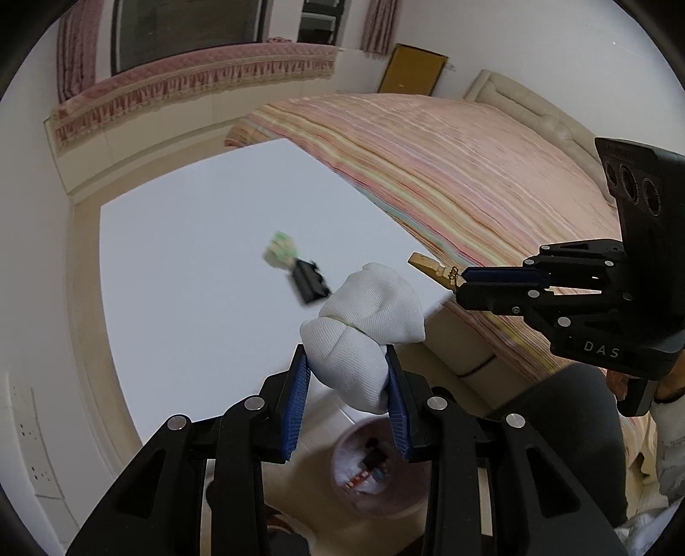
### The point at (181, 153) is how far from the camera?
121.1 cm.

### Camera-wise, the point at (329, 359) or the point at (358, 479), which is closer?
The point at (329, 359).

### Along the viewing direction, how far away is the point at (205, 333)?
19.5 cm.

### Is the separation between the point at (193, 151) and the camera under 200 cm? True or false?
True.

### Can you measure the point at (227, 424) to the point at (358, 479)?
60.7 cm.

### I need to know if the point at (227, 424) is closer than 10 cm to the camera. True or false?
True.

### Are the camera and the point at (281, 507) separated by more than 97 cm? True or false?
False.

